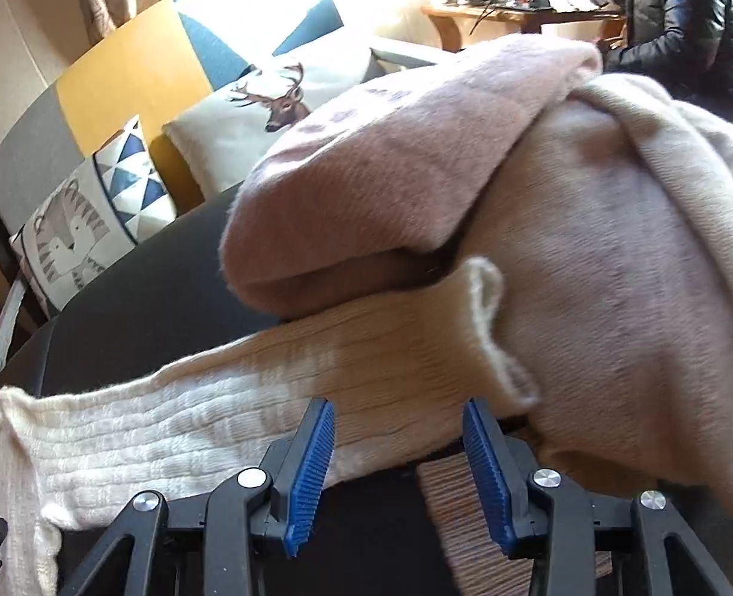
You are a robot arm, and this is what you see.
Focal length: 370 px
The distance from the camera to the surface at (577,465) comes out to 14 cm.
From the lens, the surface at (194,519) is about 7 cm away.
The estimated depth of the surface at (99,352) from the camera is 32 cm.
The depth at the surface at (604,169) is 16 cm.
